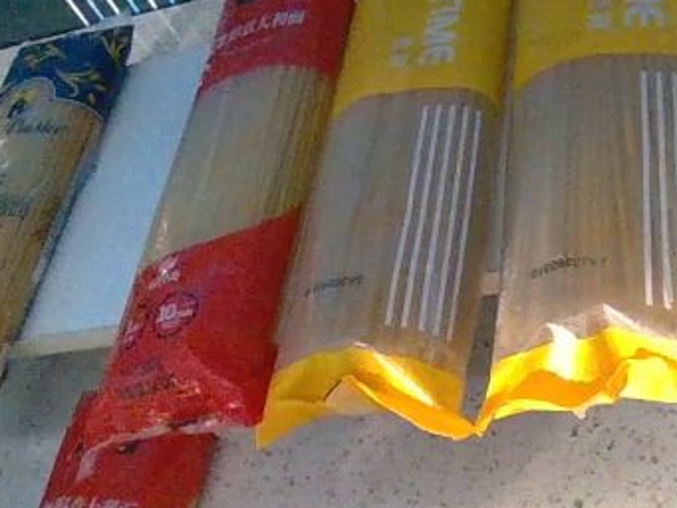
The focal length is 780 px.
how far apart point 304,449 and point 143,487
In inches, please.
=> ~2.9 inches.
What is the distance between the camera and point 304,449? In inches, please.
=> ~14.3 inches.
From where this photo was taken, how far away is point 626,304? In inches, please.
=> ~9.0 inches.
